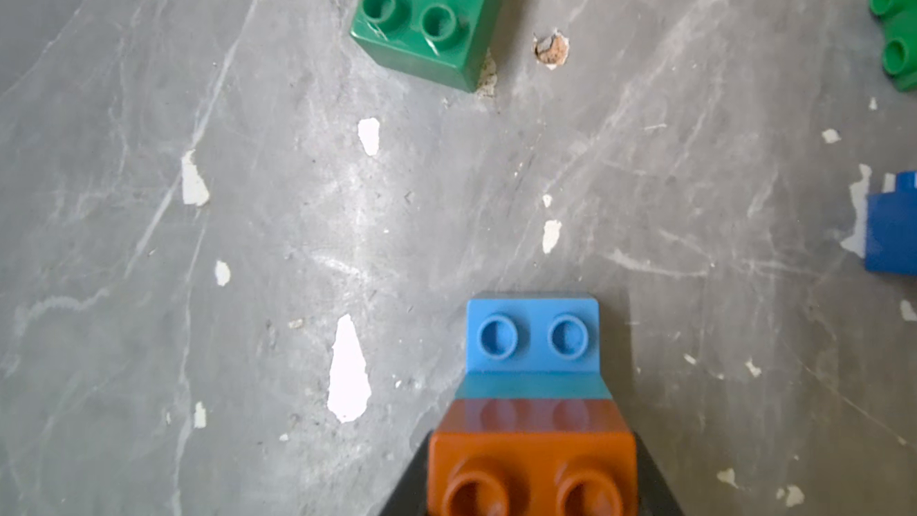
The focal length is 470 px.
My fingers reach the long light-blue studded brick at (x=532, y=337) once I move one millimetre to the right, twelve millimetres up and nineteen millimetres forward.
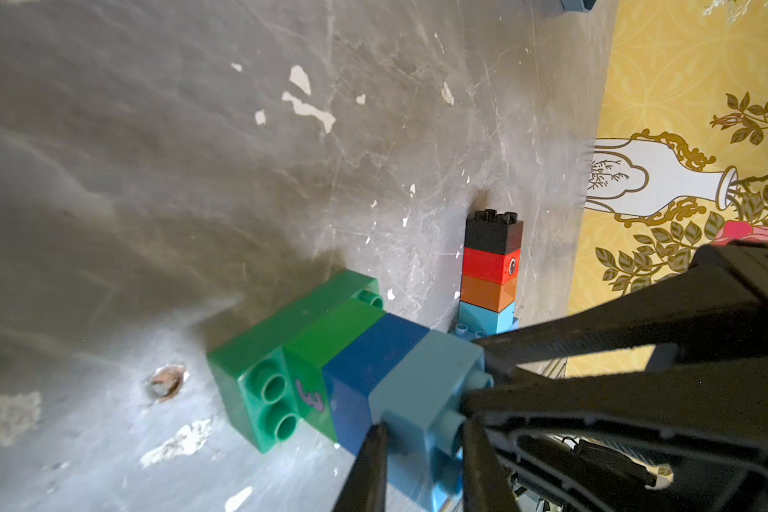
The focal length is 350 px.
My fingers reach the light blue brick at (x=421, y=375) once I move two millimetres to the right, twelve millimetres up and eleven millimetres forward.
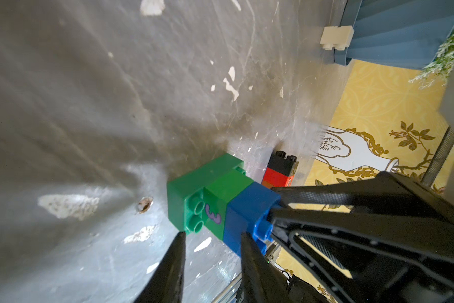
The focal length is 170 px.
My fingers reach the white studded brick at (x=337, y=37) once I move one hundred seventy-one millimetres to the right, one hundred six millimetres up and two hundred four millimetres forward.
